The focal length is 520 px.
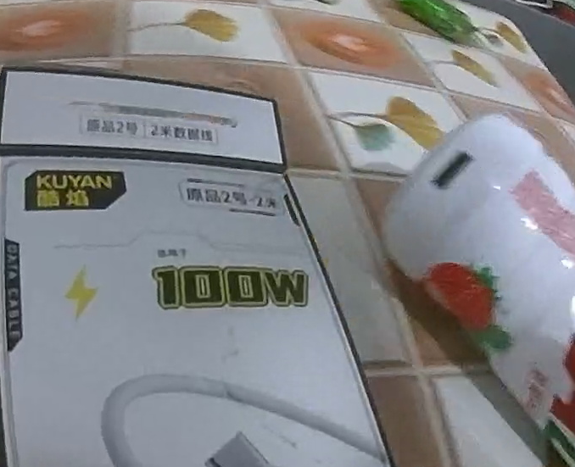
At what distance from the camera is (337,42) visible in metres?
0.34

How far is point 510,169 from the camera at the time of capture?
14.2 cm

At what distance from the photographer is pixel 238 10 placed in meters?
0.34

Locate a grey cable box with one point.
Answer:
(197, 435)

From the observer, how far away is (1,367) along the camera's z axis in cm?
8.1

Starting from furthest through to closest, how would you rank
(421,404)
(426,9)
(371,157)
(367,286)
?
(426,9), (371,157), (367,286), (421,404)

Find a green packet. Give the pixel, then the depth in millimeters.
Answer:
(434, 11), 400 millimeters

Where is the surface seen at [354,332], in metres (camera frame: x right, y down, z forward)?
(0.022, 0.033, 0.172)

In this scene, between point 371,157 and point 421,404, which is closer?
point 421,404

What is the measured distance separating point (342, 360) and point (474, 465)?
0.235ft

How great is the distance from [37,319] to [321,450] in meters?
0.06

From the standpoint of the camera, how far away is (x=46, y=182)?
0.11 metres

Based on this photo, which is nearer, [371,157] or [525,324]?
[525,324]

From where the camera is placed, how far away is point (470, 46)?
0.41 metres

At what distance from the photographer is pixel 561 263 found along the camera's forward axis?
13.2cm

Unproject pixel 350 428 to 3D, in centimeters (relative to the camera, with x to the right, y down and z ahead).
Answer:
(1.4, 4.0, 10.4)

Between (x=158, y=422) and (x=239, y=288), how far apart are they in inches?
1.50

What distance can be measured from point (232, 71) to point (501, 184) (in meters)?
0.18

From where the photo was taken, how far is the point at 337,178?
22.8 centimetres
